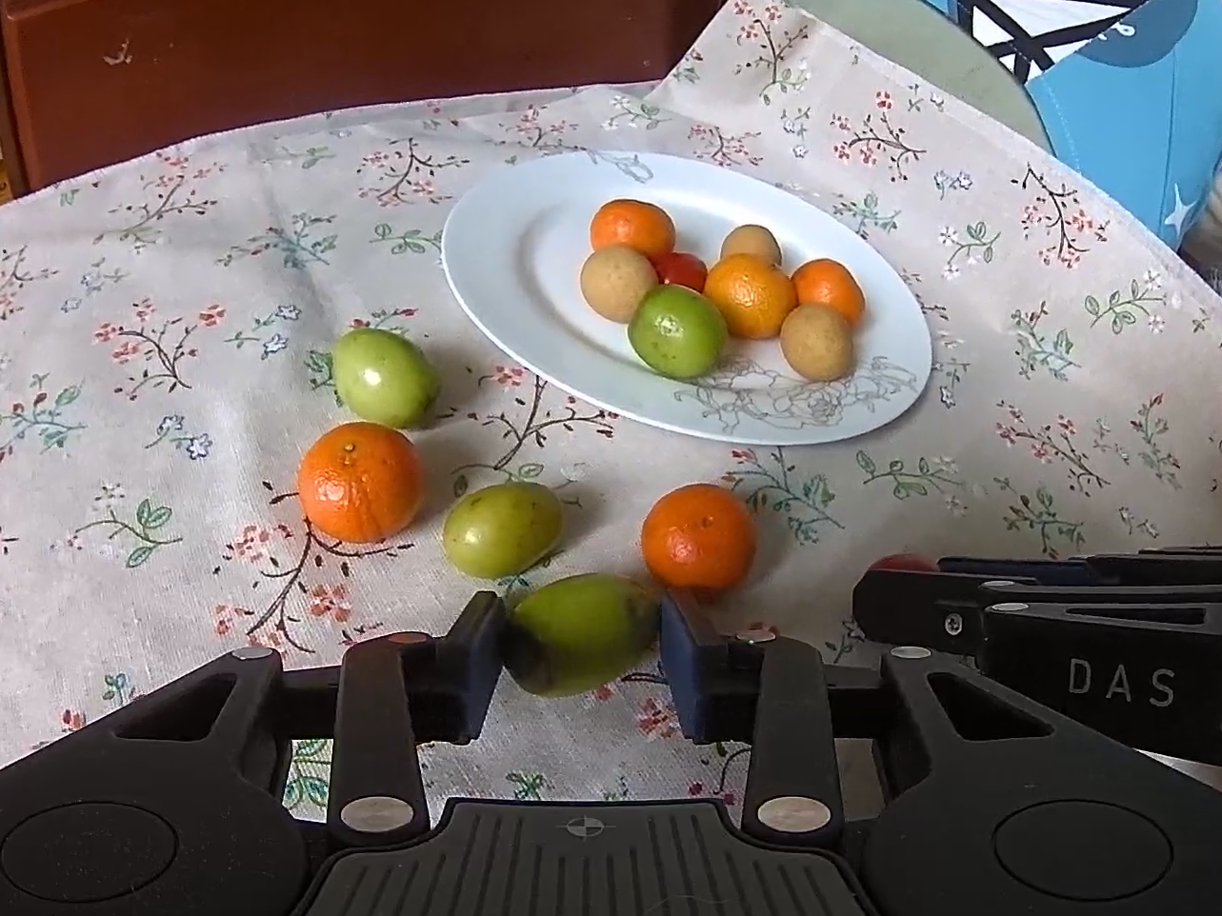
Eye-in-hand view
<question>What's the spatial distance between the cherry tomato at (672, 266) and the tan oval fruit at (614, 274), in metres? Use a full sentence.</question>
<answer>A string stretched from the cherry tomato at (672, 266) to the tan oval fruit at (614, 274) would measure 0.033 metres.</answer>
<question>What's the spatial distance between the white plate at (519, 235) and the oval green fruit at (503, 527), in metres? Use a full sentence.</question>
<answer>A string stretched from the white plate at (519, 235) to the oval green fruit at (503, 527) would measure 0.158 metres.</answer>
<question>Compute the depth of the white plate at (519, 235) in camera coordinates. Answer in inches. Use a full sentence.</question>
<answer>Along the camera's viewing axis, the white plate at (519, 235) is 11.3 inches out.</answer>
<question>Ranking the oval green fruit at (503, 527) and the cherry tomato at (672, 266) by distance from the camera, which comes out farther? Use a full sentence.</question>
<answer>Comparing the oval green fruit at (503, 527) with the cherry tomato at (672, 266), the object at greater depth is the cherry tomato.</answer>
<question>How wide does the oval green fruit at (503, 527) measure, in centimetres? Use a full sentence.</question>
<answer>The width of the oval green fruit at (503, 527) is 3.1 centimetres.</answer>
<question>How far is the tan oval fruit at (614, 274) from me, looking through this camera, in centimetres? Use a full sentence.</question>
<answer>The distance between the lens and the tan oval fruit at (614, 274) is 24.3 centimetres.</answer>
